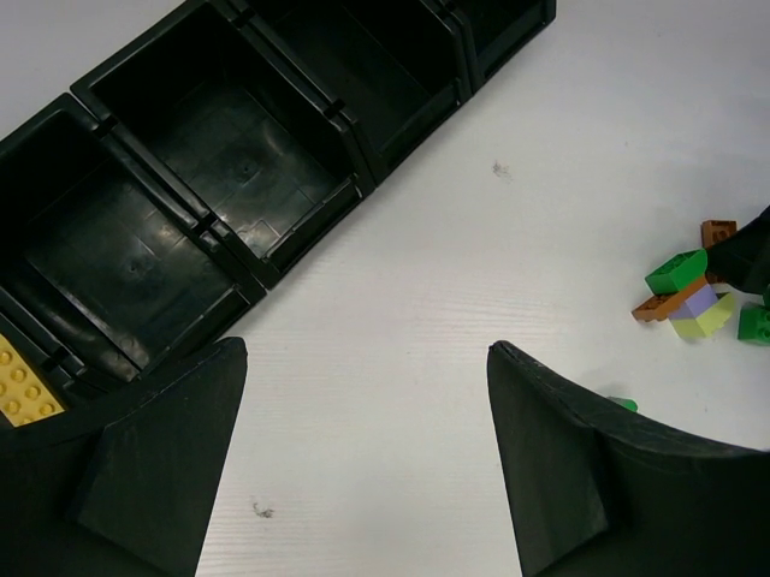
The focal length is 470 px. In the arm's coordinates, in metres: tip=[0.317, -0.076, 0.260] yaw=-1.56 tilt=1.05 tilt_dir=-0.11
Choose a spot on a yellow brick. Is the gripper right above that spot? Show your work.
Yellow brick: at (22, 385)
Spot straight below the gripper: (311, 360)
Gap right in the picture ≈ -0.207 m
Gap up in the picture ≈ -0.021 m
Picture right, in the arm's axes = (cos(yaw), sin(yaw)) = (cos(-1.56), sin(-1.56)) = (0.011, -1.000)
Picture up, in the arm's axes = (-sin(yaw), cos(yaw)) = (1.000, 0.011)
Move = gap right × picture right + gap up × picture up = -0.207 × (0.011, -1.000) + (-0.021) × (1.000, 0.011) = (-0.023, 0.207) m
Target = tip + move = (0.317, -0.076) + (-0.023, 0.207) = (0.294, 0.131) m
Distance to move = √((-0.023)² + 0.207²) = 0.208 m
Lined up (within 0.02 m)? 0.208 ≥ 0.02, so no
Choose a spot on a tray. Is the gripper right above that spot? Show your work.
Tray: at (361, 180)
Spot straight below the gripper: (311, 360)
Gap right in the picture ≈ 0.031 m
Gap up in the picture ≈ 0.138 m
Picture right, in the arm's axes = (cos(yaw), sin(yaw)) = (cos(-1.56), sin(-1.56)) = (0.011, -1.000)
Picture up, in the arm's axes = (-sin(yaw), cos(yaw)) = (1.000, 0.011)
Move = gap right × picture right + gap up × picture up = 0.031 × (0.011, -1.000) + 0.138 × (1.000, 0.011) = (0.138, -0.029) m
Target = tip + move = (0.317, -0.076) + (0.138, -0.029) = (0.455, -0.105) m
Distance to move = √(0.138² + (-0.029)²) = 0.141 m
Lined up (within 0.02 m)? 0.141 ≥ 0.02, so no
